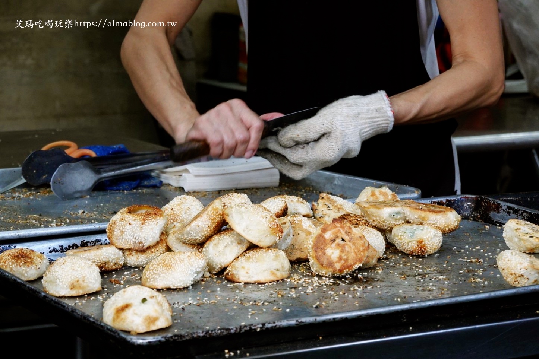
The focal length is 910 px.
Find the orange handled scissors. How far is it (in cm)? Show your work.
Pixel: (71, 148)
Endpoints: (45, 145), (96, 155)
Size in pixels = √((96 - 45)² + (155 - 145)²) = 52 px
Real size ≈ 8.5 cm
Depth = focal length · real size / size in pixels = 910 · 8.5 / 52 = 148.8 cm
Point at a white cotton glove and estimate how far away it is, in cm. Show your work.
Pixel: (327, 135)
Endpoints: (270, 162), (390, 106)
Size in pixels = √((390 - 270)² + (162 - 106)²) = 132 px
Real size ≈ 18.0 cm
Depth = focal length · real size / size in pixels = 910 · 18.0 / 132 = 124.1 cm
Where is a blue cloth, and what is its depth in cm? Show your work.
Pixel: (125, 180)
Endpoints: (85, 146), (160, 186)
Size in pixels = √((160 - 85)² + (186 - 146)²) = 85 px
Real size ≈ 12.9 cm
Depth = focal length · real size / size in pixels = 910 · 12.9 / 85 = 138.1 cm
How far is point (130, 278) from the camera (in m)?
0.999
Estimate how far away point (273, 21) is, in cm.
148.6
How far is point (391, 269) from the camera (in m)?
1.015
